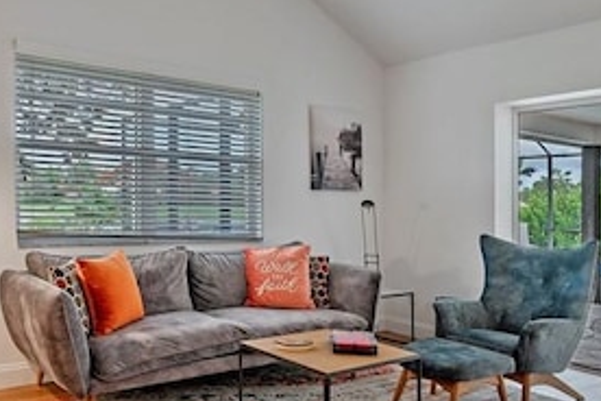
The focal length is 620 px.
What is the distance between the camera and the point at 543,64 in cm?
464

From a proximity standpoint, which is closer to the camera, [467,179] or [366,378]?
[366,378]

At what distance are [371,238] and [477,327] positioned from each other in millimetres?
1788

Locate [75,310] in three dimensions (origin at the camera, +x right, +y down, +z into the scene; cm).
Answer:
(-108, 52, 285)

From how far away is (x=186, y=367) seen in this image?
3282 millimetres

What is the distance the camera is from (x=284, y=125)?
503cm

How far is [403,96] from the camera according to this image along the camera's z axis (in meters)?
5.59

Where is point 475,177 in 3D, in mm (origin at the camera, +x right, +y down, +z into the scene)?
(1334, -181, 5036)

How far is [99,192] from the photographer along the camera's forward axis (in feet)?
13.1

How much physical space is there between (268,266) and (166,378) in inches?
47.4

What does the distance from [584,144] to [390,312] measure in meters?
2.07

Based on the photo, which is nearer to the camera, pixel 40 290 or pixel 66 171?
pixel 40 290

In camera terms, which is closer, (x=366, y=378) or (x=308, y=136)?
(x=366, y=378)

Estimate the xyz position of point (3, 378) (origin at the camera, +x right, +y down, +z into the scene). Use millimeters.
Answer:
(-1800, 1070, 3551)

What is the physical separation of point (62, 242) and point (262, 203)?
1629mm

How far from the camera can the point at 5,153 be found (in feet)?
11.8

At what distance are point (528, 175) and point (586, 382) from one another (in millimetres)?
1562

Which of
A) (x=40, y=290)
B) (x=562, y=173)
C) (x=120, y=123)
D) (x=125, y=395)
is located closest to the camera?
(x=40, y=290)

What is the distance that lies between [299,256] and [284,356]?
4.53 ft

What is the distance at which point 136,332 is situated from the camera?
10.5ft

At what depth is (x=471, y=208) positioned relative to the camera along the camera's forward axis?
5.06 meters

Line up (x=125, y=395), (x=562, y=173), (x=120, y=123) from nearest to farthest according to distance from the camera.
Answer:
(x=125, y=395) → (x=120, y=123) → (x=562, y=173)

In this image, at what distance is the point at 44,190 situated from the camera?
377cm
